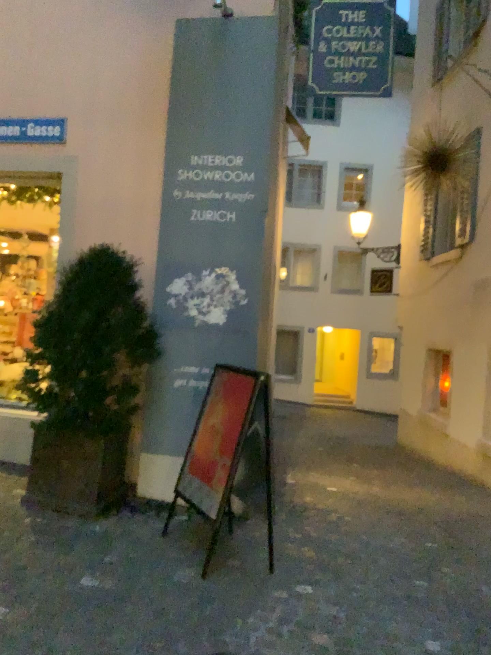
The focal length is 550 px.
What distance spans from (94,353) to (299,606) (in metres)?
1.92

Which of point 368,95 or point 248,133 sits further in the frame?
point 368,95

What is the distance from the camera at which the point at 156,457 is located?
4133 mm

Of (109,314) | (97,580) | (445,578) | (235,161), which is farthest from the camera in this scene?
(235,161)

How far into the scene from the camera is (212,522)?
10.2 feet

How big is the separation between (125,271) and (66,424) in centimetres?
109

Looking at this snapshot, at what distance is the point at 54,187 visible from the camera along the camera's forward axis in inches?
179

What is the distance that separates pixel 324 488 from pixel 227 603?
2547 mm

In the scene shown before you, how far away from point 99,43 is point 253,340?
2.73 metres

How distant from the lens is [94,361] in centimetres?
352

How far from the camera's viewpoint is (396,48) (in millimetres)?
4578

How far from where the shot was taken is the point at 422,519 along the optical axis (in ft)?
14.9

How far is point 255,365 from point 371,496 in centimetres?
187

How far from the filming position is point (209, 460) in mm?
3234

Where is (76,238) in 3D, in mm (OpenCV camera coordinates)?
(-1352, -663, 4402)

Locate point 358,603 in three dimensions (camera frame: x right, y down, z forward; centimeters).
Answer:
(57, 143, 276)

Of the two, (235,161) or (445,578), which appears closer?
(445,578)

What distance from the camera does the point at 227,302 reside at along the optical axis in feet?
13.7

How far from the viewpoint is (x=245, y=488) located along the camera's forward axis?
328 centimetres

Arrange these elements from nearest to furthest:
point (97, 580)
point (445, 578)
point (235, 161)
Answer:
point (97, 580), point (445, 578), point (235, 161)

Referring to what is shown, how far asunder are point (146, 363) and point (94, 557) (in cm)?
142

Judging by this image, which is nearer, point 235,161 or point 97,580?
point 97,580

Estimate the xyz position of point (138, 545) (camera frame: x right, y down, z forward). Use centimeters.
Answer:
(-62, 130, 316)
